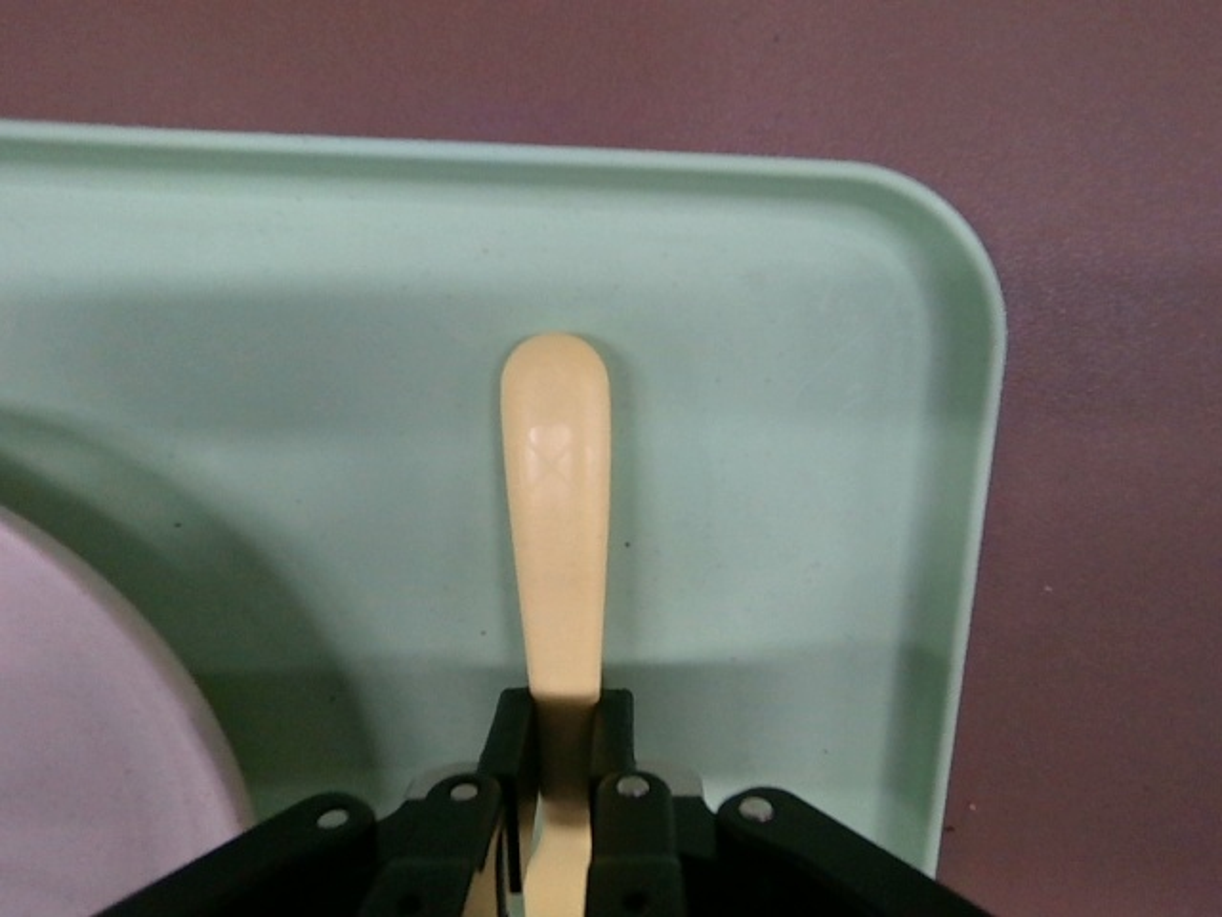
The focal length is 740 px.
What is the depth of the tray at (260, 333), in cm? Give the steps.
Real size ≈ 12.7 cm
Edge pixels: (458, 758), (509, 147)
Apparent size = √((509 - 458)² + (758 - 147)²) = 613 px
Depth = focal length · real size / apparent size = 740 · 12.7 / 613 = 15.3 cm
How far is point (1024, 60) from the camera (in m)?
0.144
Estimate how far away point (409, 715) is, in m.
0.160
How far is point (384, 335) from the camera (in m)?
0.147
